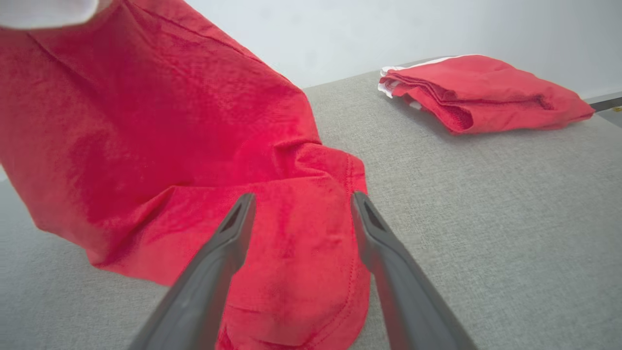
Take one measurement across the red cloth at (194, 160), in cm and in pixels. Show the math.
Physical size: about 22.9 cm
Edge pixels: (117, 272), (262, 62)
Size in the image = sqrt((262 - 117)^2 + (272 - 62)^2) = 255 px
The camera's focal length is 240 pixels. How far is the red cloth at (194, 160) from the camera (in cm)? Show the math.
Distance from the camera = focal length * physical size / size in the image = 240 * 22.9 / 255 = 21.6 cm
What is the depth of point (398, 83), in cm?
28.6
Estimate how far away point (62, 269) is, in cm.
21.9
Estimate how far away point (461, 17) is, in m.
0.515
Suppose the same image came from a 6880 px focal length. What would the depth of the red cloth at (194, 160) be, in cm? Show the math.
Distance from the camera = focal length * physical size / size in the image = 6880 * 22.9 / 255 = 617.9 cm
